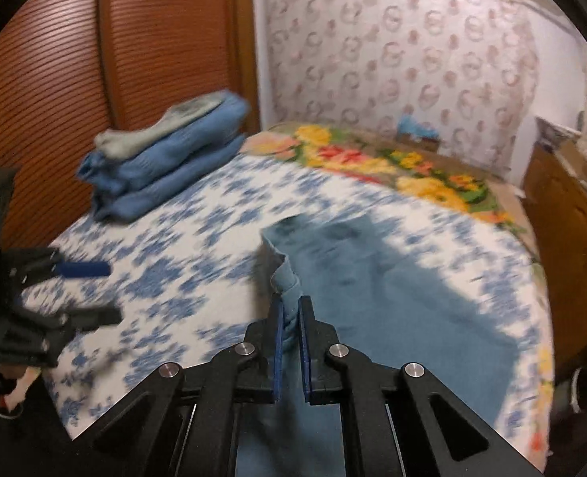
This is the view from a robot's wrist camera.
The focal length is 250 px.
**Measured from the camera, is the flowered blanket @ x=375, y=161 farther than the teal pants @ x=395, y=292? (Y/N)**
Y

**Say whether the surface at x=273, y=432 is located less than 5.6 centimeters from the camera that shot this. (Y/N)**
N

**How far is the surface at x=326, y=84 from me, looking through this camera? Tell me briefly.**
Seen from the camera, the surface at x=326, y=84 lies at a depth of 174.6 centimeters.

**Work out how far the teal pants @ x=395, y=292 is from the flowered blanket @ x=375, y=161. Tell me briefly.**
The Euclidean distance from the teal pants @ x=395, y=292 to the flowered blanket @ x=375, y=161 measures 98.6 centimeters.

